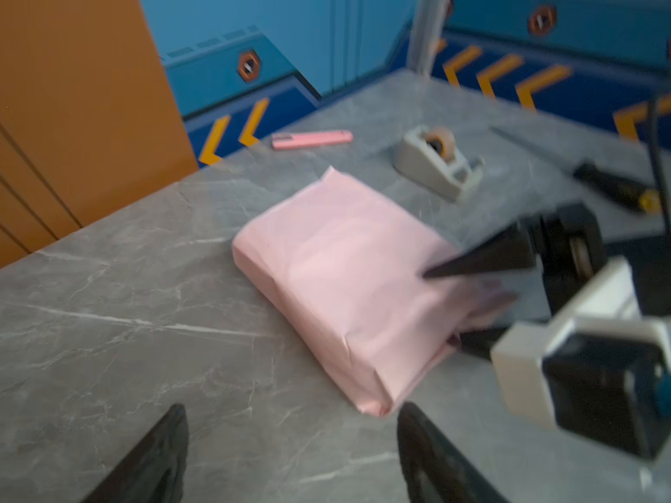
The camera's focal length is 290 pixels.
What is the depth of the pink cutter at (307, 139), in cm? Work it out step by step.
True size ~ 14.3 cm
Edge pixels: (272, 141), (353, 137)
Size in the image = sqrt((353 - 272)**2 + (141 - 137)**2) = 81 px
Distance from the camera = focal length * true size / size in the image = 290 * 14.3 / 81 = 51.2 cm
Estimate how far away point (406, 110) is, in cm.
57.1
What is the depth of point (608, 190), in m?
0.383
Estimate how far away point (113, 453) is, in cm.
24.9
